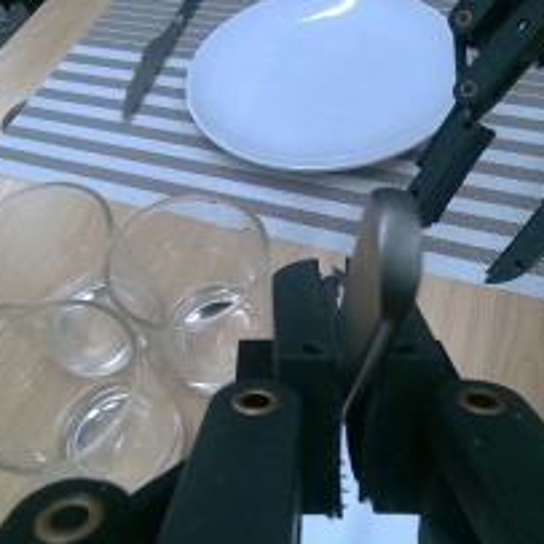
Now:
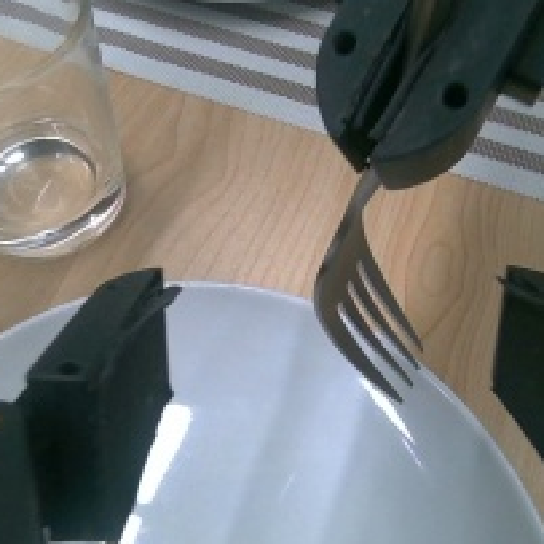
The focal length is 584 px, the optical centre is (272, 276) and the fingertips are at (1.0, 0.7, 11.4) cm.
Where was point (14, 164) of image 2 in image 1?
[195, 322]
